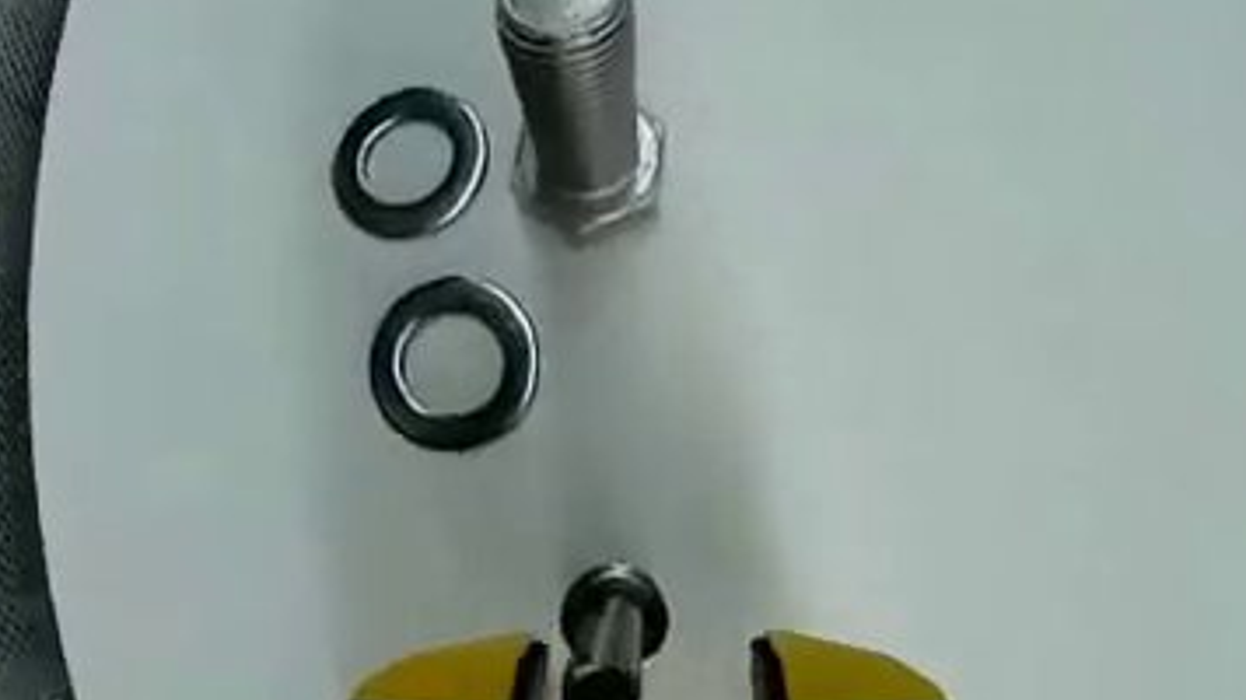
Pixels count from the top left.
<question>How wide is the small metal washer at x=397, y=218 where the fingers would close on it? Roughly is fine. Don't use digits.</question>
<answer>four centimetres</answer>
